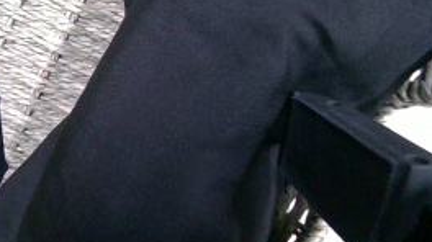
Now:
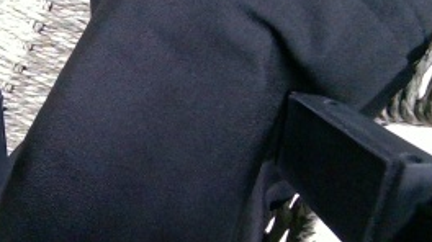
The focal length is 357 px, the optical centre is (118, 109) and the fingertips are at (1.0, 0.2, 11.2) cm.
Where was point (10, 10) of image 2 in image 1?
[48, 2]
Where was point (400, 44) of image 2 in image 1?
[429, 24]
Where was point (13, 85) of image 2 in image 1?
[50, 72]
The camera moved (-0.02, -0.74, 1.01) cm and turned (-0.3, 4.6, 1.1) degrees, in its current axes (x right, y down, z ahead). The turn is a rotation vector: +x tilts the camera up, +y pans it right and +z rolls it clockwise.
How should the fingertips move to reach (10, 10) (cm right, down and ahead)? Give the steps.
In image 1: (48, 2)
Lens distortion: small
Without the rotation = (48, 2) rotated by (0.3, -4.6, -1.1) degrees = (15, 0)
Disparity in y = 0 - 10 = -10 px
Pixels from centre = 0 - 109 = -109 px
Depth = (focal length * move down - pixels from centre * move ahead) / disparity = (357 * (-0.74) - (-109) * 1.01) / (-10) = (-264.18 - (-110.09)) / (-10) = -154.09 / (-10) = 15.4 cm
Right of the camera = (x - centre x) * depth / focal length = (10 - 118) * 15.4 / 357 = -4.7 cm
Down from the camera = (y - centre y) * depth / focal length = (10 - 109) * 15.4 / 357 = -4.3 cm
From the fingertips = (right, down, depth) - fingertips = (-4.7, -4.3, 15.4) - (1.0, 0.2, 11.2) = (-5.7, -4.5, 4.2) cm
Would the fingertips close on that exact spot? no
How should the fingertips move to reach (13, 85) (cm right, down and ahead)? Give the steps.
In image 1: (50, 72)
Lens distortion: small
Without the rotation = (50, 72) rotated by (0.3, -4.6, -1.1) degrees = (19, 71)
Disparity in y = 71 - 85 = -14 px
Pixels from centre = 71 - 109 = -38 px
Depth = (focal length * move down - pixels from centre * move ahead) / disparity = (357 * (-0.74) - (-38) * 1.01) / (-14) = (-264.18 - (-38.38)) / (-14) = -225.8 / (-14) = 16.1 cm
Right of the camera = (x - centre x) * depth / focal length = (13 - 118) * 16.1 / 357 = -4.7 cm
Down from the camera = (y - centre y) * depth / focal length = (85 - 109) * 16.1 / 357 = -1.1 cm
From the fingertips = (right, down, depth) - fingertips = (-4.7, -1.1, 16.1) - (1.0, 0.2, 11.2) = (-5.7, -1.3, 4.9) cm
Would the fingertips close on that exact spot? no
